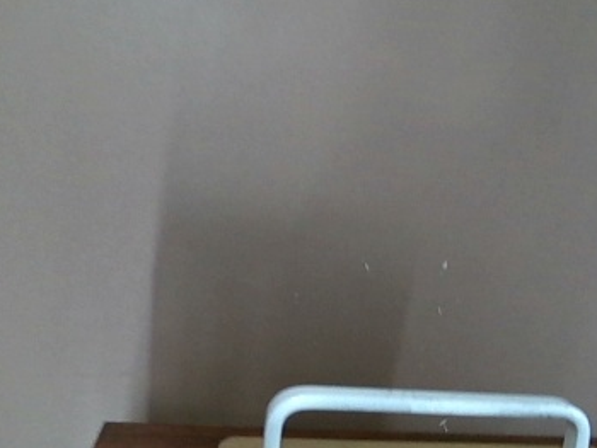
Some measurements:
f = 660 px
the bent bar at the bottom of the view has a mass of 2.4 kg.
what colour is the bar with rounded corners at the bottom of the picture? the bar is white.
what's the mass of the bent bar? 2.4 kg
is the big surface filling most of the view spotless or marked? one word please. marked
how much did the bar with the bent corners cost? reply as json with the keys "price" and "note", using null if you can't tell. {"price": null, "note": "can't tell the price from the photo"}
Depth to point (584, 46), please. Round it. 43 cm.
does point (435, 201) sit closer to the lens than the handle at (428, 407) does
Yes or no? no
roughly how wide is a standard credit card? about 8.6 cm
